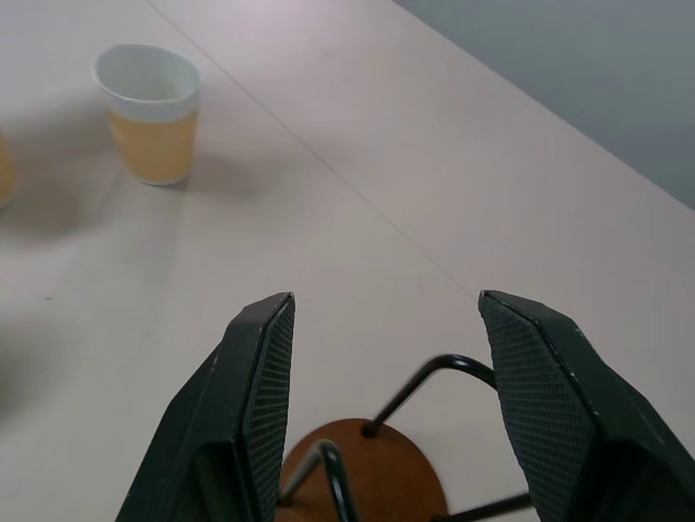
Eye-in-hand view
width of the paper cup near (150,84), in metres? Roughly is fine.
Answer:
0.06 m.
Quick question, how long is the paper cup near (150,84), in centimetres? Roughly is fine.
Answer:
10 cm.
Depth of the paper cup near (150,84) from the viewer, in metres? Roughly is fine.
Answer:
0.32 m.
